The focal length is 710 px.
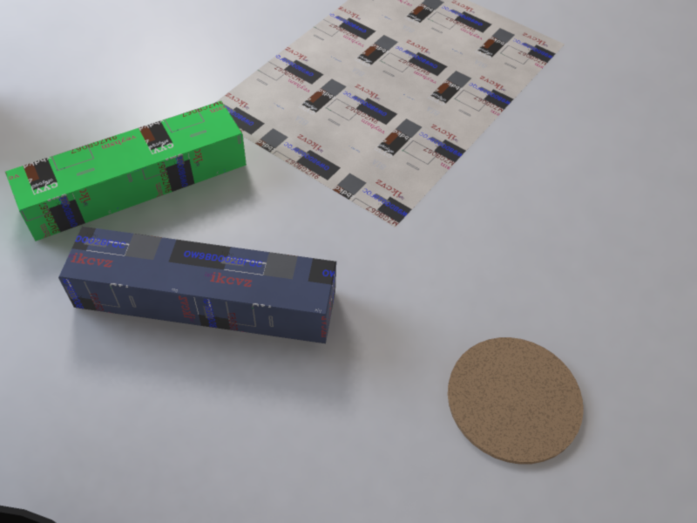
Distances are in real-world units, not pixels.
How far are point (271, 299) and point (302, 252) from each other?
81 mm

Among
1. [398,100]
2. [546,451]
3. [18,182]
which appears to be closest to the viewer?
[546,451]

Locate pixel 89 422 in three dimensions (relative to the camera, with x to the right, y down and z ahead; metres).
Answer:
(-0.169, 0.105, 0.465)

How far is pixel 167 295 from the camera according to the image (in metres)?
0.48

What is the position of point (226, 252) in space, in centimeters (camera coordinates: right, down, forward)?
(-8.6, -0.6, 49.9)

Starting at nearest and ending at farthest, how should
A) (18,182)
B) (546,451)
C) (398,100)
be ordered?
(546,451)
(18,182)
(398,100)

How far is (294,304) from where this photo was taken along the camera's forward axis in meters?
0.48

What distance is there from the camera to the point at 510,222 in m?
0.57

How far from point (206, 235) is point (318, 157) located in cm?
12.2

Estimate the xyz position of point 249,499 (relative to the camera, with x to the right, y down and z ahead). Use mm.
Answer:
(-61, 147, 440)

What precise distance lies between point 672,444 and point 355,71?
0.42 meters

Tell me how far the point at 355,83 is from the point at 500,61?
146 mm

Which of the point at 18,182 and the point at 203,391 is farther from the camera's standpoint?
the point at 18,182

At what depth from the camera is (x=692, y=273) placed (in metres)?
0.55

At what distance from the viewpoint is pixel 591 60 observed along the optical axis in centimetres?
69.7

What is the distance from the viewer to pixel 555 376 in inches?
19.35

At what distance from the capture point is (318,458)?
1.498 feet

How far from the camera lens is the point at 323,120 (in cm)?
63.5

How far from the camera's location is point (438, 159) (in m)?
0.61

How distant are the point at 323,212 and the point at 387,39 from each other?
229 mm

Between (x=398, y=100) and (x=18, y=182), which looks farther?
(x=398, y=100)

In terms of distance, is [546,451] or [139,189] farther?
[139,189]
